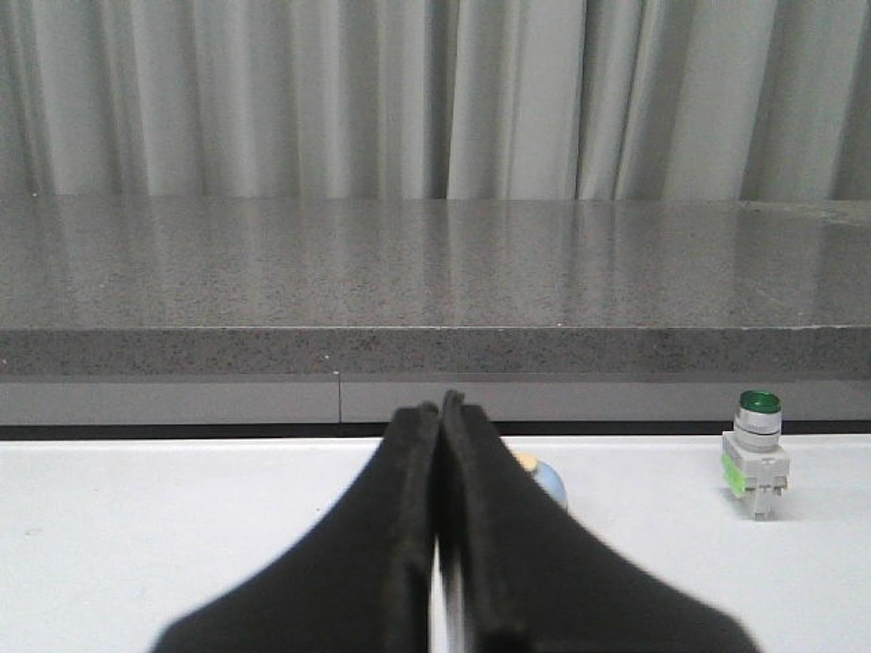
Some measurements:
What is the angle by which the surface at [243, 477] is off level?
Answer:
approx. 0 degrees
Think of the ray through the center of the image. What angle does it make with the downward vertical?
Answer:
approx. 70 degrees
